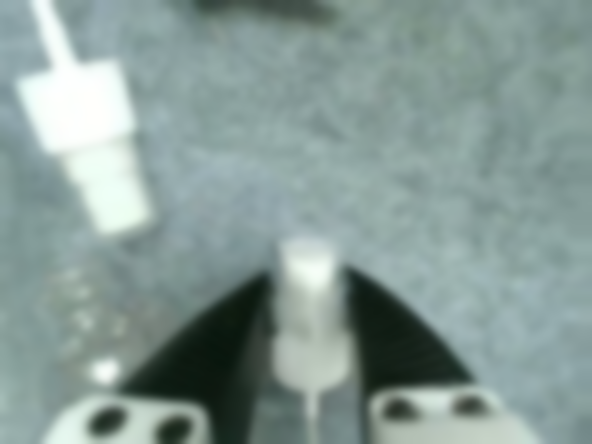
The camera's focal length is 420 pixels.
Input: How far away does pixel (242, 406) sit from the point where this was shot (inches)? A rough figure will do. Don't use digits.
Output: four inches
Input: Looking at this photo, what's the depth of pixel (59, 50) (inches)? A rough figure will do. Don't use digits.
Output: four inches
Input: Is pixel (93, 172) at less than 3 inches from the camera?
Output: no
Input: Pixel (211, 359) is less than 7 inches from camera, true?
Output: yes
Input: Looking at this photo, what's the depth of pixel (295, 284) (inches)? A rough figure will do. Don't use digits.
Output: four inches
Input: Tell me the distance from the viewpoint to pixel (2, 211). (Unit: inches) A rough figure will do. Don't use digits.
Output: five inches
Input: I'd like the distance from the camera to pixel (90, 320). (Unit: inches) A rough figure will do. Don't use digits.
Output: five inches
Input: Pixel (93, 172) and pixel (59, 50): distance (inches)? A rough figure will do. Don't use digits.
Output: one inch
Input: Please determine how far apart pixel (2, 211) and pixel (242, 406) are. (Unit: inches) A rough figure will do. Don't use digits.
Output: three inches
